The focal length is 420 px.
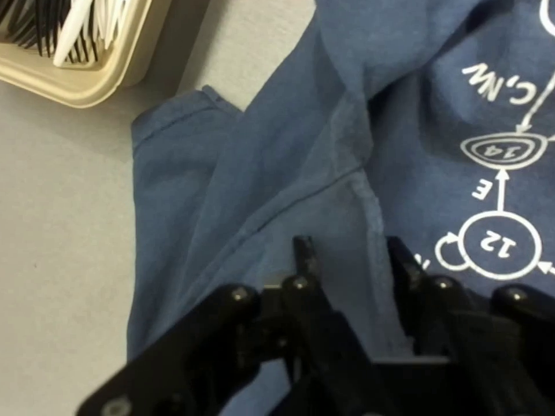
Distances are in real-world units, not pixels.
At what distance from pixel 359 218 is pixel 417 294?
1.29 inches

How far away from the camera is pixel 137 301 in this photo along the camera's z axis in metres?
0.226

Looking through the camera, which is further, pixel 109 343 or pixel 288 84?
pixel 109 343

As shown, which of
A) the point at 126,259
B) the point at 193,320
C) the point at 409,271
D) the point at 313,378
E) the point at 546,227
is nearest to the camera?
the point at 313,378

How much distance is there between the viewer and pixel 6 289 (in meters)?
0.283

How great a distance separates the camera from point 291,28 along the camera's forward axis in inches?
8.93

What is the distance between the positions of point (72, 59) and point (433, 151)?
215mm

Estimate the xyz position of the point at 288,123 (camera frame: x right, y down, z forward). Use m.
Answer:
(0.005, -0.038, 0.188)

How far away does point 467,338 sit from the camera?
0.311 ft

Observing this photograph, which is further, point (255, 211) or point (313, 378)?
point (255, 211)

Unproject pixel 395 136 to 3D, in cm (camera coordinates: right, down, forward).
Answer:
(4.7, -2.8, 17.0)

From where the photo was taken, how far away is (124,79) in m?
0.228

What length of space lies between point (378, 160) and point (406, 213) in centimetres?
2.4

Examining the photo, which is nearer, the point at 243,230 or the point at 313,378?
the point at 313,378

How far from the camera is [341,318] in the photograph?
0.336 feet

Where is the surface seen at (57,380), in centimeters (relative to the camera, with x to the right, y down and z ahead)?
(-14.0, 11.0, 26.6)

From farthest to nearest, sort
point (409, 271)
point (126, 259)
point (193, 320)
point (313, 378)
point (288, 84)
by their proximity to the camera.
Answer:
point (126, 259) → point (288, 84) → point (409, 271) → point (193, 320) → point (313, 378)

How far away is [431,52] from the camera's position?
0.147m

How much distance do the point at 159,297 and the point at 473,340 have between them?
0.553 ft

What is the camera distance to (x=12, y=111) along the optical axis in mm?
289

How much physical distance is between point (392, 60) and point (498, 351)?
0.315 ft

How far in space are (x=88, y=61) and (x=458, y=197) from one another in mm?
223

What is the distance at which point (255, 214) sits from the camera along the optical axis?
0.590ft
